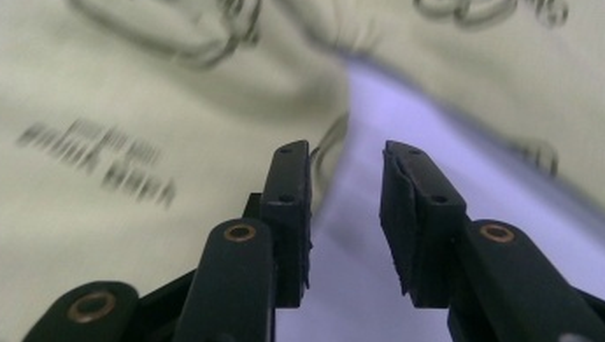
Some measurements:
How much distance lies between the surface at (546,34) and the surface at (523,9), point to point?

1.2 centimeters

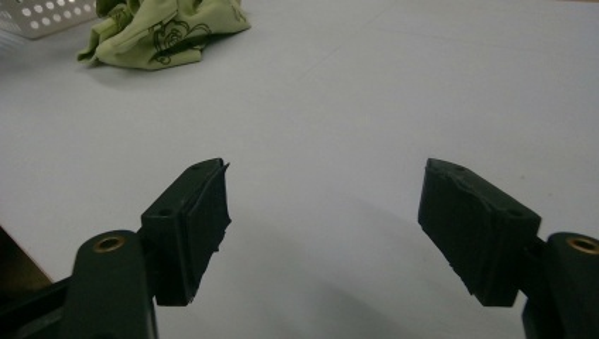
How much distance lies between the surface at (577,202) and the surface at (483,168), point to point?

4.3 centimeters

